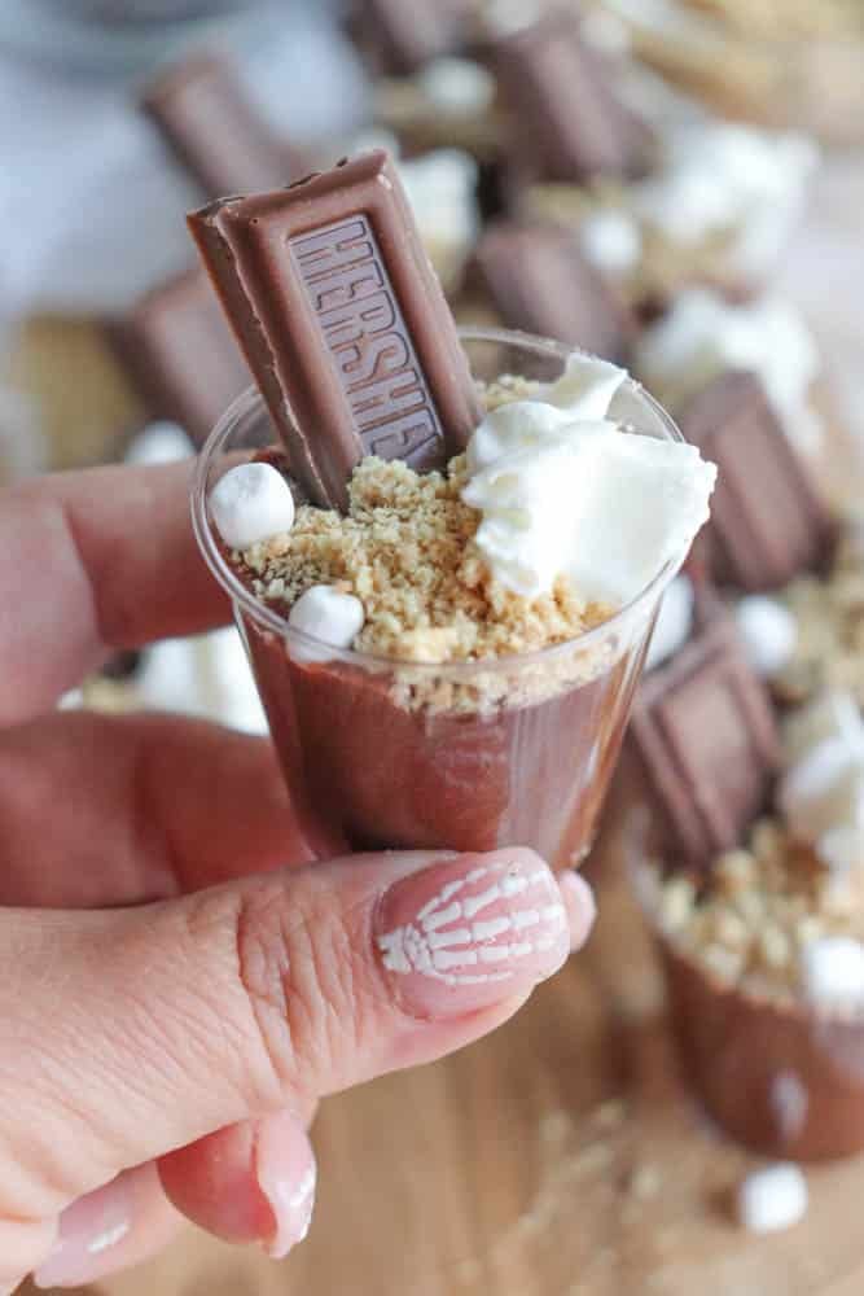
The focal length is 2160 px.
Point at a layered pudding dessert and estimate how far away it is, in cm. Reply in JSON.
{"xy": [432, 532], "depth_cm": 19.0}
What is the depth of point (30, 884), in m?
0.26
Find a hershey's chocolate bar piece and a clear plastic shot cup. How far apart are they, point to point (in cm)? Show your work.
Hershey's chocolate bar piece: at (342, 323), depth ≈ 19.5 cm
Clear plastic shot cup: at (444, 710), depth ≈ 18.6 cm
Gap in the image plane ≈ 3.6 cm
Depth gap = 19.5 - 18.6 = 0.9 cm
Straight-line distance = √(gap in the image plane² + depth gap²) = √(3.6² + 0.9²) = 3.7 cm
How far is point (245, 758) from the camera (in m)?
0.27
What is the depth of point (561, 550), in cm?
18.9
